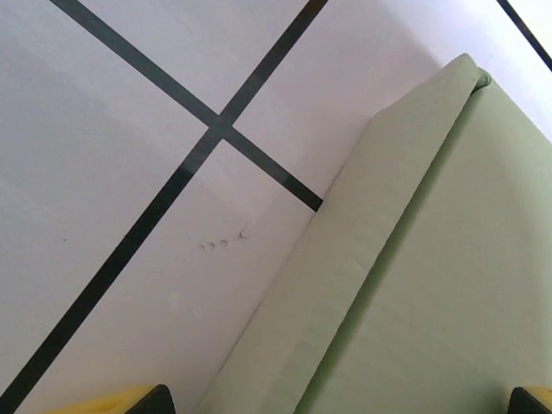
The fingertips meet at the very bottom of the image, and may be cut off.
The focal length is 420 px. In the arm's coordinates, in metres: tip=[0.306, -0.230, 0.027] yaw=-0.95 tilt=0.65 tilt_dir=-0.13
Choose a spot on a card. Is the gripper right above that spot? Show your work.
Card: at (473, 314)
Going straight down, the gripper lands at: (339, 405)
Offset right in the image: about 0.023 m
Offset up in the image: about 0.022 m
Image right, in the arm's axes = (cos(yaw), sin(yaw)) = (cos(-0.95), sin(-0.95)) = (0.582, -0.813)
Image up, in the arm's axes = (-sin(yaw), cos(yaw)) = (0.813, 0.582)
Move = offset right * image right + offset up * image up = 0.023 * (0.582, -0.813) + 0.022 * (0.813, 0.582) = (0.031, -0.006) m
Goal = tip + move = (0.306, -0.230) + (0.031, -0.006) = (0.337, -0.236) m
Length of the move = sqrt(0.031^2 + (-0.006)^2) = 0.032 m
Lined up (within 0.02 m)? 0.032 >= 0.02, so no
